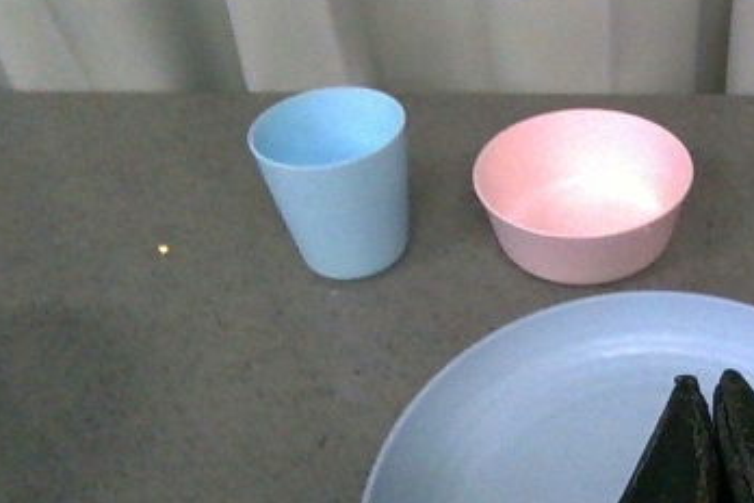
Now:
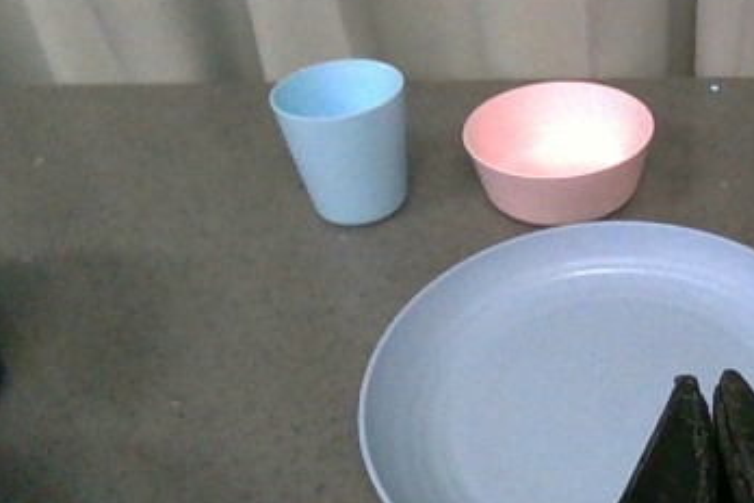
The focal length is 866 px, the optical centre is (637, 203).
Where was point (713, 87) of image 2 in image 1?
[750, 108]
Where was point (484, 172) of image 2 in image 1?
[497, 223]
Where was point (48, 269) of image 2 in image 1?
out of view
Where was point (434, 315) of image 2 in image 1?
[443, 413]
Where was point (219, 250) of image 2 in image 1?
[193, 308]
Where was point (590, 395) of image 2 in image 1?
out of view
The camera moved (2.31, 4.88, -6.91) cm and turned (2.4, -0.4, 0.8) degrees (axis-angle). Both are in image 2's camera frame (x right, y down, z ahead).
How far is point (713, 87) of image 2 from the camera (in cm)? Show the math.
In image 1: (750, 108)
Lens distortion: small
Corrected for the turn = (750, 108) rotated by (-2.4, 0.4, -0.8) degrees = (755, 143)
Parallax in y = 143 - 87 = 56 px
Pixels from centre = 143 - 203 = -60 px
Depth = (focal length * move down - pixels from centre * move ahead) / parallax = (866 * 4.88 - (-60) * (-6.91)) / 56 = (4226.08 - 414.6) / 56 = 3811.48 / 56 = 68.1 cm
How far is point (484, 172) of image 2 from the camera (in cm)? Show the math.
In image 1: (497, 223)
Lens distortion: small
Corrected for the turn = (497, 223) rotated by (-2.4, 0.4, -0.8) degrees = (503, 261)
Parallax in y = 261 - 172 = 89 px
Pixels from centre = 261 - 203 = 58 px
Depth = (focal length * move down - pixels from centre * move ahead) / parallax = (866 * 4.88 - 58 * (-6.91)) / 89 = (4226.08 - (-400.78)) / 89 = 4626.86 / 89 = 52.0 cm
